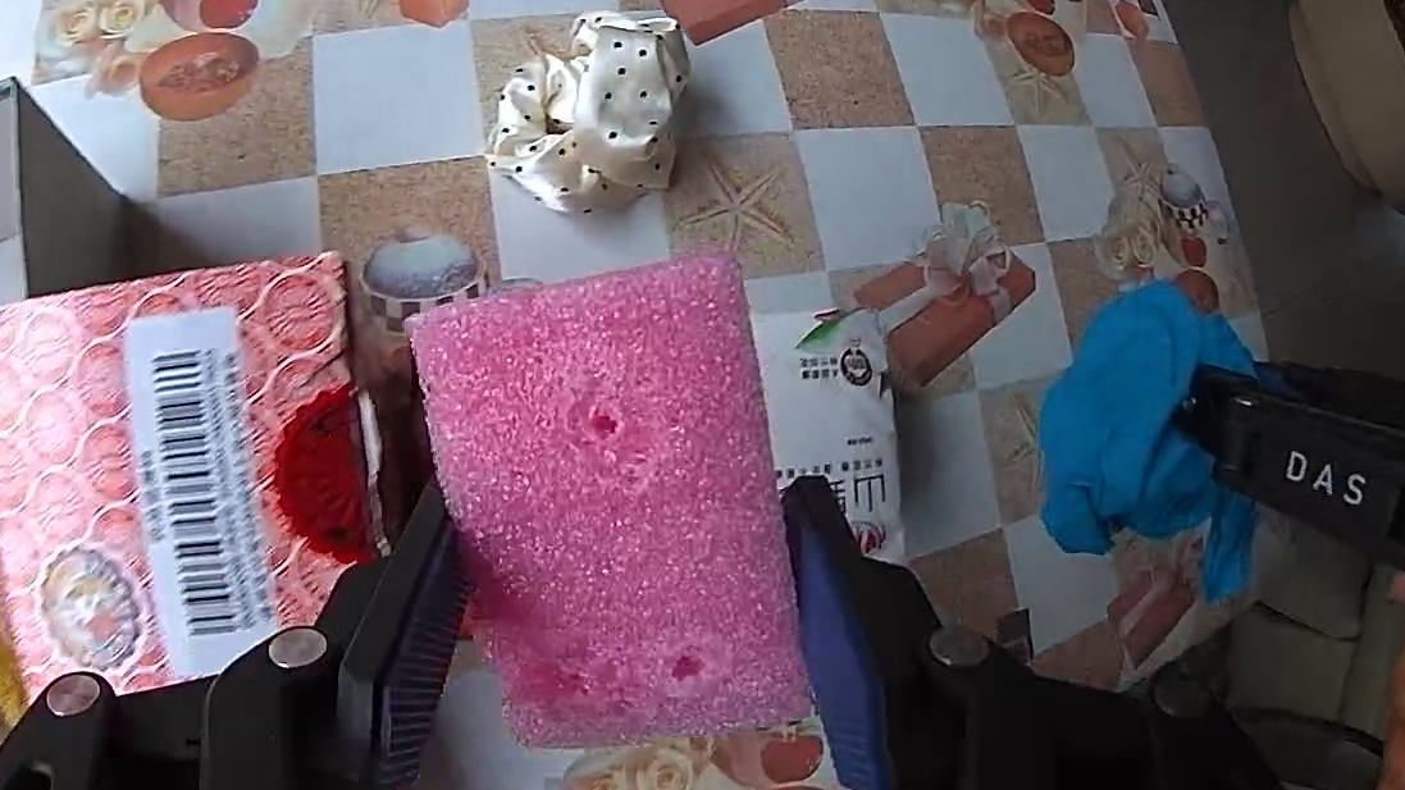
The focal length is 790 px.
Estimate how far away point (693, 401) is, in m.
0.105
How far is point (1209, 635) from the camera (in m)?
0.330
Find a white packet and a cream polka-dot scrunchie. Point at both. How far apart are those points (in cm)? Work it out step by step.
White packet: pixel (843, 412), depth ≈ 23.8 cm
Cream polka-dot scrunchie: pixel (593, 118), depth ≈ 26.3 cm
Difference in the image plane ≈ 12.5 cm
Depth difference = 26.3 − 23.8 = 2.5 cm
Total distance = √(difference in the image plane² + depth difference²) = √(12.5² + 2.5²) = 12.7 cm
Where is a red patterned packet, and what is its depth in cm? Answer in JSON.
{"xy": [173, 451], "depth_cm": 11.6}
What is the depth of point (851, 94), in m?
0.343
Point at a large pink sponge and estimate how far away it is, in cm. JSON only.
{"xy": [607, 489], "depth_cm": 10.4}
